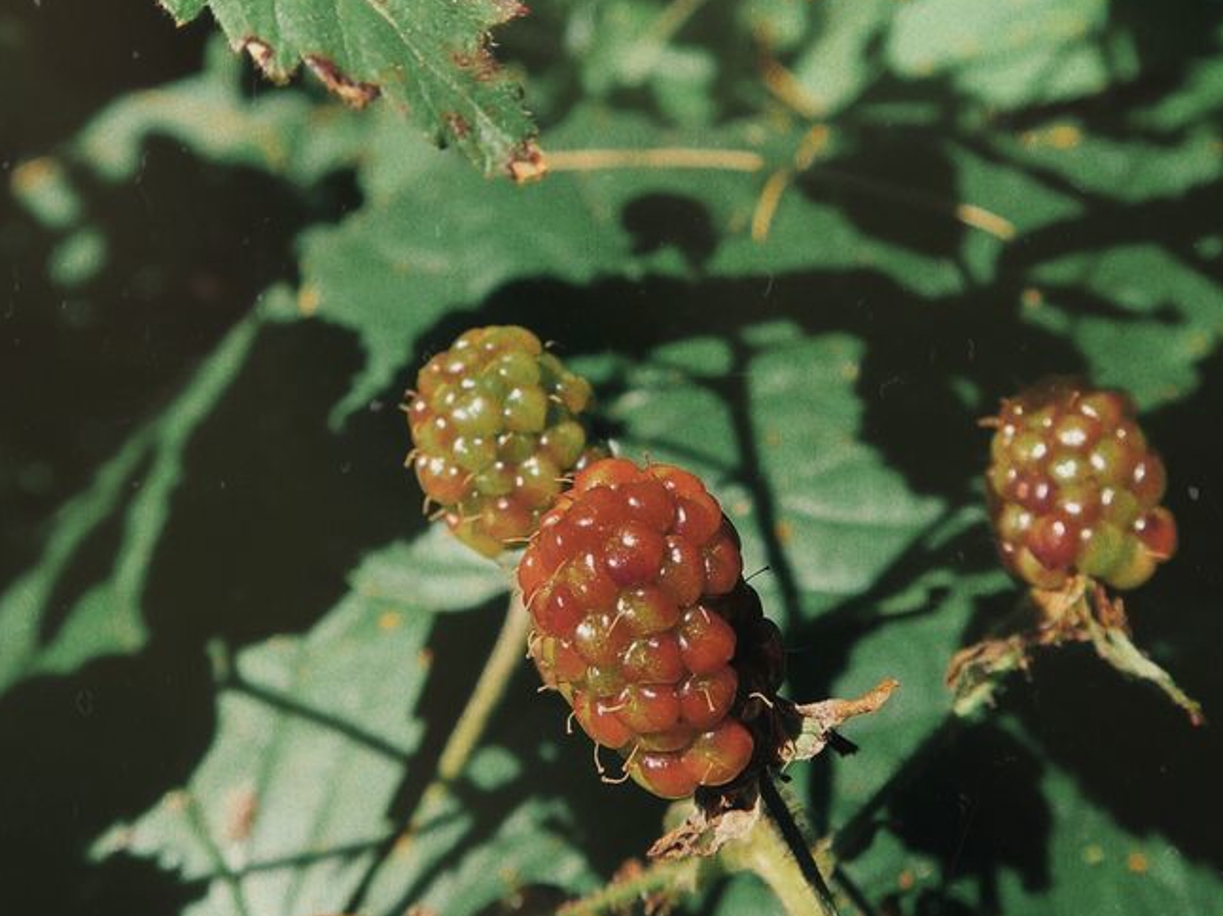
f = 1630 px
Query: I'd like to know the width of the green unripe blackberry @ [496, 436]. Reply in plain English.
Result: In reality, the green unripe blackberry @ [496, 436] is 0.5 inches wide.
